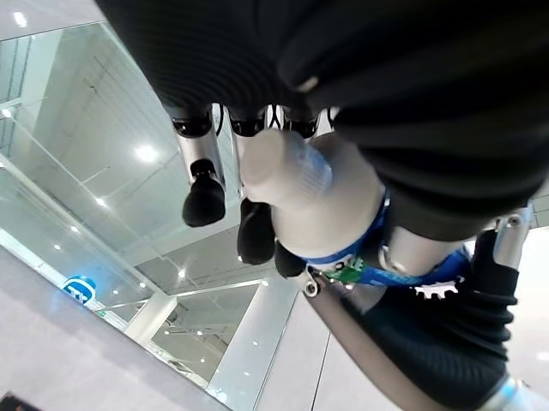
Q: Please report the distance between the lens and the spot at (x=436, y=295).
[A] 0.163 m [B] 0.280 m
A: [A]
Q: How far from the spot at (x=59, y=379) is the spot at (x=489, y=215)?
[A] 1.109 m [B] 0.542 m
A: [B]
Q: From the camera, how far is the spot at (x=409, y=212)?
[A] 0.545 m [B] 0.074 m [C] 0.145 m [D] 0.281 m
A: [B]
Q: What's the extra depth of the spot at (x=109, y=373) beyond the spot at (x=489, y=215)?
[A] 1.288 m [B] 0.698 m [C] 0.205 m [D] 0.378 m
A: [D]
